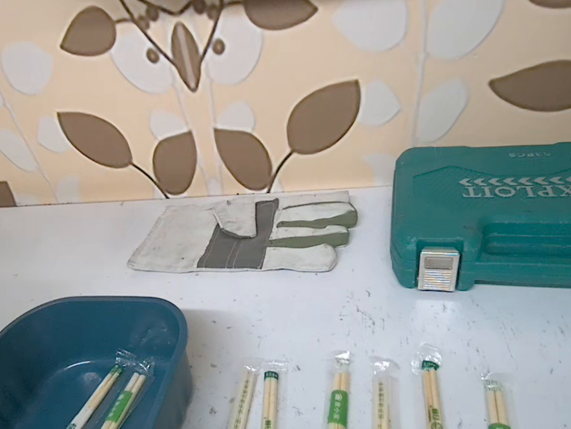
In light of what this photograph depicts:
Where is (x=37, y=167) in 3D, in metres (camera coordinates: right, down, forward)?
(-0.379, -0.065, 0.650)

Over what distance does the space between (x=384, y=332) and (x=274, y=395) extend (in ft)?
0.360

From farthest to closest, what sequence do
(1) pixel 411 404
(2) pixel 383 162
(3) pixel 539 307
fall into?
(2) pixel 383 162 → (3) pixel 539 307 → (1) pixel 411 404

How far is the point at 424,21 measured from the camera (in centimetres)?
51.4

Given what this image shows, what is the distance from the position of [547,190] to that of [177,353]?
0.359 m

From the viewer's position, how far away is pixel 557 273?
377 millimetres

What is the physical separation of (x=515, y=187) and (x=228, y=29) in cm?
35.5

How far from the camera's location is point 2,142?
0.640 m

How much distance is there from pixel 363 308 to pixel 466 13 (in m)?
0.322

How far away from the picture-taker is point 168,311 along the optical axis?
1.088ft

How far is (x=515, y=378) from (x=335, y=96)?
0.358 m

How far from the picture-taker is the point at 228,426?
311 mm

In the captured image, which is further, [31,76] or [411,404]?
[31,76]

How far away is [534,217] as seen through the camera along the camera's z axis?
0.394 metres

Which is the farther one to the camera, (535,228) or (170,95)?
(170,95)

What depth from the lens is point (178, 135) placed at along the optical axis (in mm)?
604

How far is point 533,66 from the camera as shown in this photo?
1.707 ft

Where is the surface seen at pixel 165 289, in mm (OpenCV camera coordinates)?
(-130, 77, 457)

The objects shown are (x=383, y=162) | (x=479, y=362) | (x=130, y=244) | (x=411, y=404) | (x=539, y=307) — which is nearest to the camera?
(x=411, y=404)

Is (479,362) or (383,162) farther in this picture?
(383,162)

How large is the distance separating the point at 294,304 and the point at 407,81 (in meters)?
0.290

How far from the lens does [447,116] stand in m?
0.553

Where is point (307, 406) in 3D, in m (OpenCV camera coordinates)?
(0.017, 0.138, 0.321)
